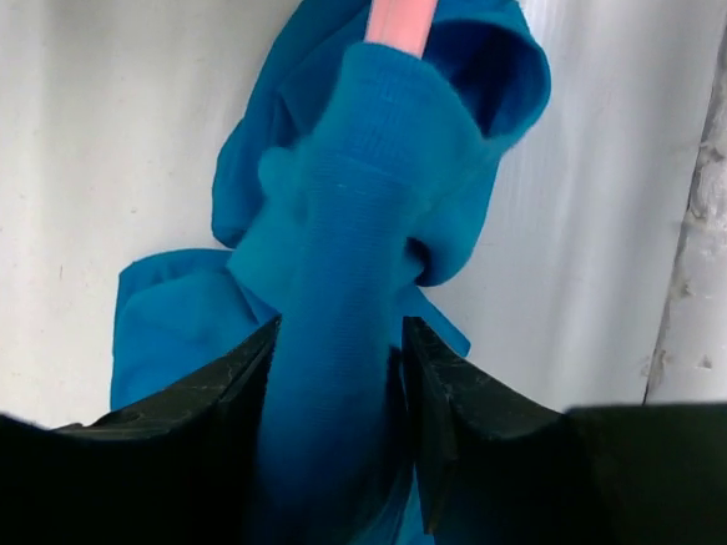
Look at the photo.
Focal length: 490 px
(1) Is the surface at x=420, y=412 at a shallower depth than the surface at x=569, y=215?
Solution: yes
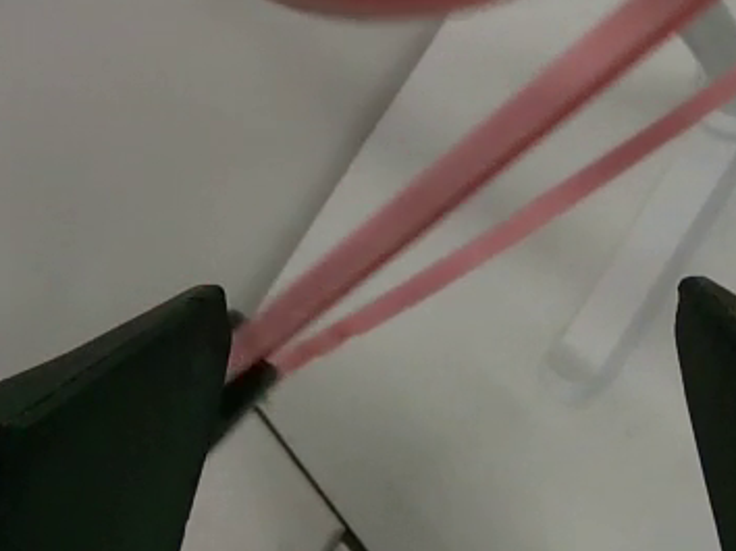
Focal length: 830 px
(2) Is the surface at x=645, y=233 at a shallower depth than the surface at x=431, y=491?
Solution: yes
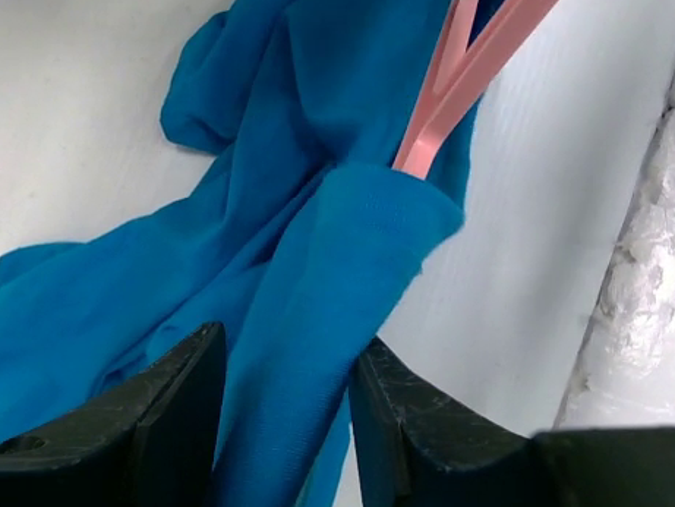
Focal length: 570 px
(3) Is the surface at x=101, y=34 at a shallower depth than the surface at x=401, y=189?
Solution: no
